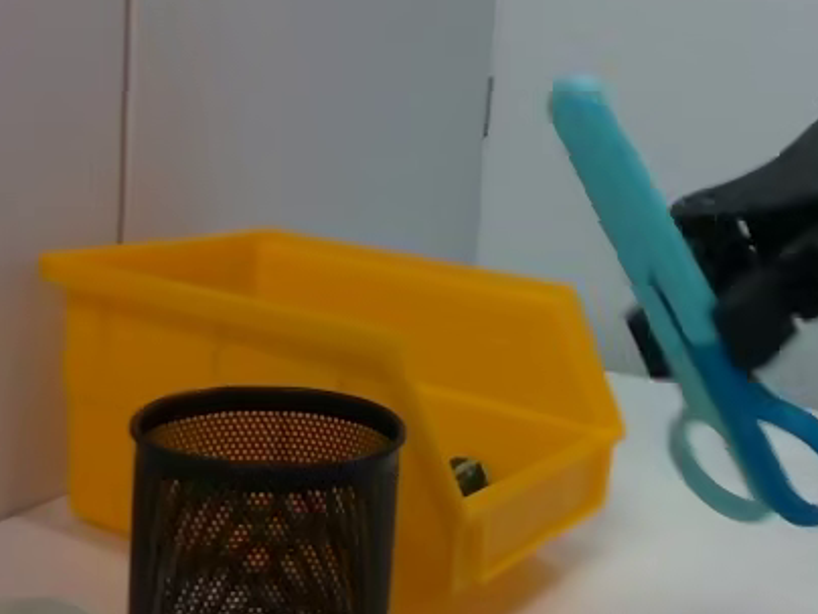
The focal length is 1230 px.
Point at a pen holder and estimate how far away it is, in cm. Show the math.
Position in the image: (262, 485)
Endpoints: (130, 592), (387, 595)
Apparent span = sqrt((387 - 130)^2 + (595 - 592)^2) = 257 px
True span: about 7.5 cm
Distance = focal length * true span / apparent span = 1230 * 7.5 / 257 = 35.9 cm
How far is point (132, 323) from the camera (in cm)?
50.0
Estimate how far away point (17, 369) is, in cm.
53.7
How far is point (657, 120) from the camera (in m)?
0.911
